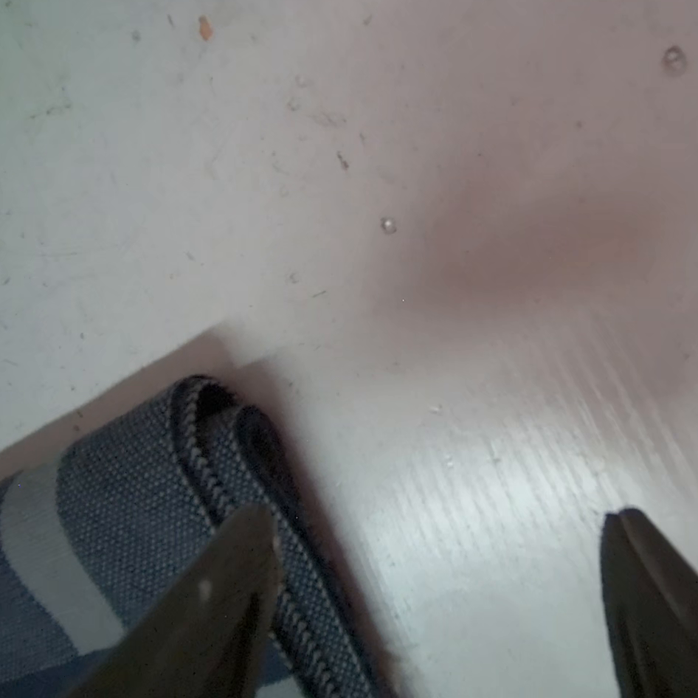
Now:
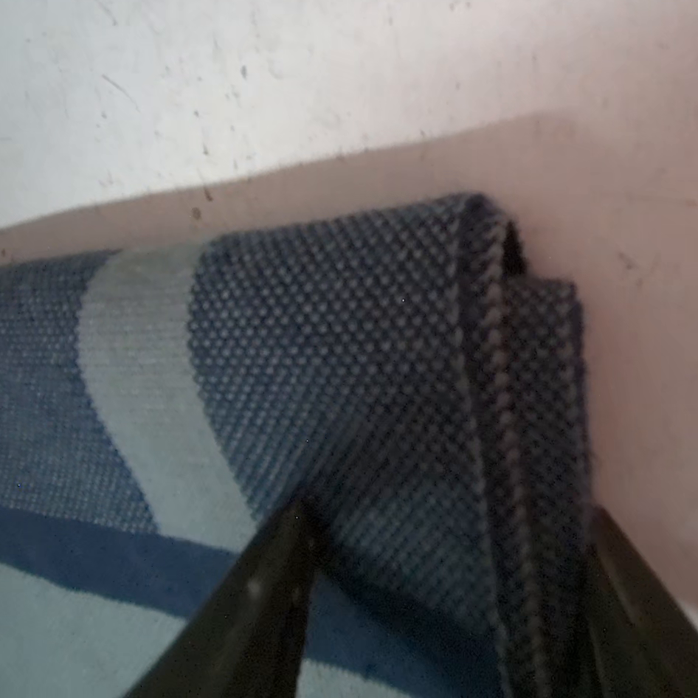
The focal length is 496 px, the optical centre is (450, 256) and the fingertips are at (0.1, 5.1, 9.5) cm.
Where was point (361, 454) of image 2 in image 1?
[155, 543]
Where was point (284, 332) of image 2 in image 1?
[100, 486]
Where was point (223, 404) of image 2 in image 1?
[80, 543]
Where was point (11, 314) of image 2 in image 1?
out of view
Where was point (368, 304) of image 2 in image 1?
[136, 455]
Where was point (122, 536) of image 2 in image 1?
[60, 669]
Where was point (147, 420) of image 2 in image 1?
[48, 572]
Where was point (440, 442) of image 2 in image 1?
[185, 516]
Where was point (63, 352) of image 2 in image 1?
out of view
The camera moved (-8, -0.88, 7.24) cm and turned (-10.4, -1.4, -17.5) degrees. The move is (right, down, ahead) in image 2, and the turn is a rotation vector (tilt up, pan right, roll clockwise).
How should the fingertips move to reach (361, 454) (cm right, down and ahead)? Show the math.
In image 1: (155, 543)
Lens distortion: small
Corrected for the turn = (155, 543) rotated by (10.4, 1.4, 17.5) degrees = (136, 342)
Shift in x = 136 - 361 = -225 px
Pixels from centre = 136 - 450 = -314 px
Depth = (focal length * move right - pixels from centre * move ahead) / shift = (496 * (-8) - (-314) * 7.24) / (-225) = (-3968 - (-2273.36)) / (-225) = -1694.64 / (-225) = 7.5 cm
Right of the camera ≈ -1.4 cm
Down from the camera ≈ 2.8 cm
Offset = (right, down, depth) - fingertips = (-1.4, 2.8, 7.5) - (0.1, 5.1, 9.5) = (-1.5, -2.3, -2.0) cm
Is that point where the fingertips would close? no
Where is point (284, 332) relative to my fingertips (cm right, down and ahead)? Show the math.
In image 1: (100, 486)
Lens distortion: small
Corrected for the turn = (100, 486) rotated by (10.4, 1.4, 17.5) degrees = (96, 278)
Shift in x = 96 - 284 = -188 px
Pixels from centre = 96 - 450 = -354 px
Depth = (focal length * move right - pixels from centre * move ahead) / shift = (496 * (-8) - (-354) * 7.24) / (-188) = (-3968 - (-2562.96)) / (-188) = -1405.04 / (-188) = 7.5 cm
Right of the camera = (x - centre x) * depth / focal length = (284 - 450) * 7.5 / 496 = -2.5 cm
Down from the camera = (y - centre y) * depth / focal length = (332 - 256) * 7.5 / 496 = 1.1 cm
Offset = (right, down, depth) - fingertips = (-2.5, 1.1, 7.5) - (0.1, 5.1, 9.5) = (-2.6, -4.0, -2.0) cm
Is that point where the fingertips would close? no
